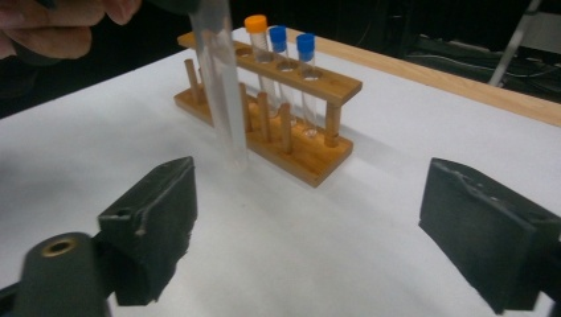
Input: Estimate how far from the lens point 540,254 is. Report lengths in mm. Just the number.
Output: 59
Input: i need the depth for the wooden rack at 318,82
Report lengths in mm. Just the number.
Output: 260
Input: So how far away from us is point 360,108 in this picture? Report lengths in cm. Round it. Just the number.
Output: 37
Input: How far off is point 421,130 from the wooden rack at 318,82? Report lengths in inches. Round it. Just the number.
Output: 6
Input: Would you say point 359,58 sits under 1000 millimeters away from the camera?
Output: Yes
